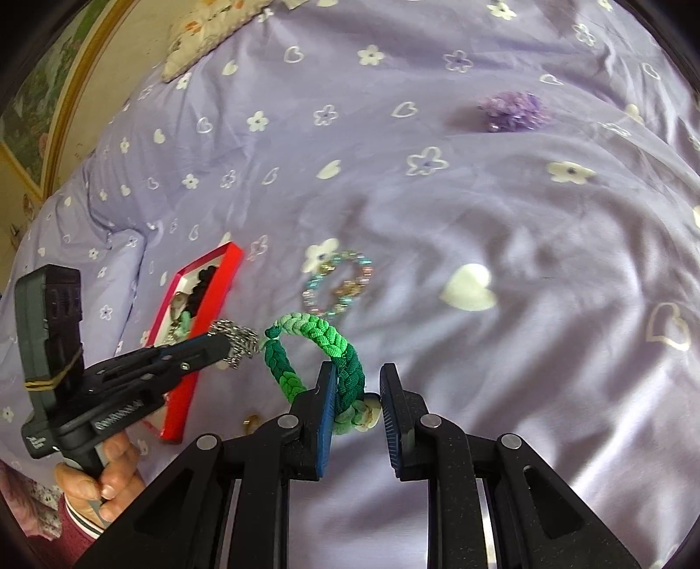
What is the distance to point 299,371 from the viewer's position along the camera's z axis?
0.195 m

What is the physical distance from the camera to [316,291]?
23.3 centimetres

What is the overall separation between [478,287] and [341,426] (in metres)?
0.115

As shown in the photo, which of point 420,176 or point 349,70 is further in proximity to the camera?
point 349,70

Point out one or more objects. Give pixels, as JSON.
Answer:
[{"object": "green braided bracelet", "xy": [315, 345]}, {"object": "pillow", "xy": [205, 34]}, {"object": "small gold ring", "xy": [251, 422]}]

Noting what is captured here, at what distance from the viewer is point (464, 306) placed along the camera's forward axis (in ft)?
0.513

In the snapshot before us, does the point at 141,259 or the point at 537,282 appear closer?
the point at 537,282

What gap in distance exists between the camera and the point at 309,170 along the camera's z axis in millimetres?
358

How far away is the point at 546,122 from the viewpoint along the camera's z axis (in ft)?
0.597

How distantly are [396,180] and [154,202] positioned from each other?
0.687 meters

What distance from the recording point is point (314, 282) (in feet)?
0.791

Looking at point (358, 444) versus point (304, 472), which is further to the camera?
point (358, 444)

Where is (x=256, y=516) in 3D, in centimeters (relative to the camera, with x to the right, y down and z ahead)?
(-2.2, 4.8, 4.3)

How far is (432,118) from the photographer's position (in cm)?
27.9

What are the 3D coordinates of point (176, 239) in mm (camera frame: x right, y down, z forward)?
(-447, -156, 558)

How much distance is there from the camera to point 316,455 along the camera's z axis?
6.9 cm

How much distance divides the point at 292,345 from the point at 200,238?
0.429 m

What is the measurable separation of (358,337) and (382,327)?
0.019m
